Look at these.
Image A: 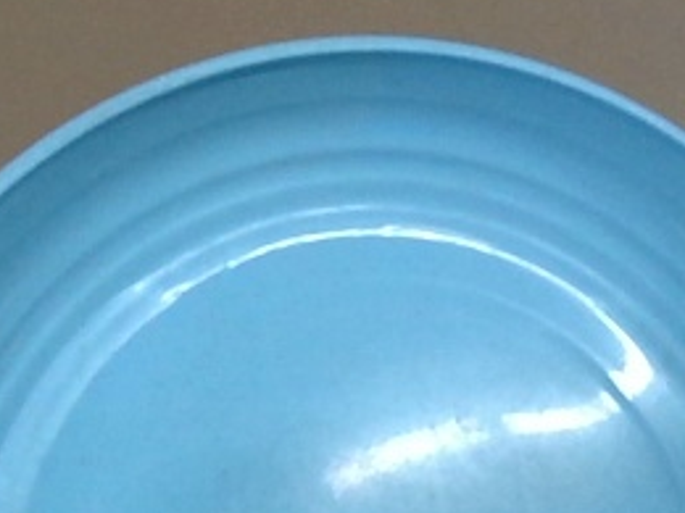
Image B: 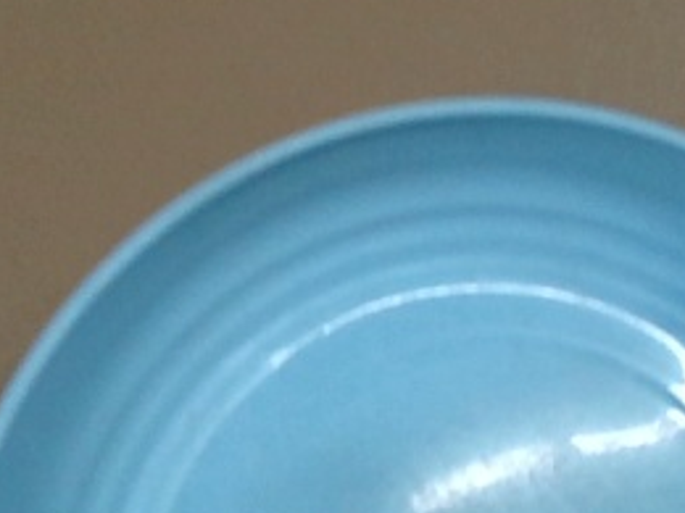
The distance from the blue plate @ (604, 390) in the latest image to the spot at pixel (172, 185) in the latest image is 4 inches.
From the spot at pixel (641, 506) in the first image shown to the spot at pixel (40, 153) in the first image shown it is 5 inches.
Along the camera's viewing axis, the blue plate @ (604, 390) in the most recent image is 8 inches out.
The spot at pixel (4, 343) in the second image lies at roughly 8 inches from the camera.
